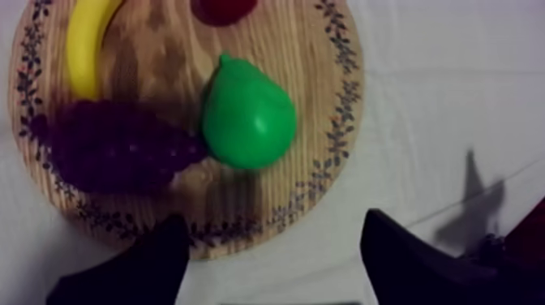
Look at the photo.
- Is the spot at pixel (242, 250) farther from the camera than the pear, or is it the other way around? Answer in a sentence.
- I think the spot at pixel (242, 250).
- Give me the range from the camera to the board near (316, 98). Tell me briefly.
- 28.5 cm, roughly.
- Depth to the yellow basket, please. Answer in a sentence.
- I don't see any yellow basket in this image.
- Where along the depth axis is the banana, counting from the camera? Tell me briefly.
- Estimated at 19.3 cm.
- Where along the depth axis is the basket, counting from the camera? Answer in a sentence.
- No basket in view, so I can't say.
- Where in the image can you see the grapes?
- (114, 146)
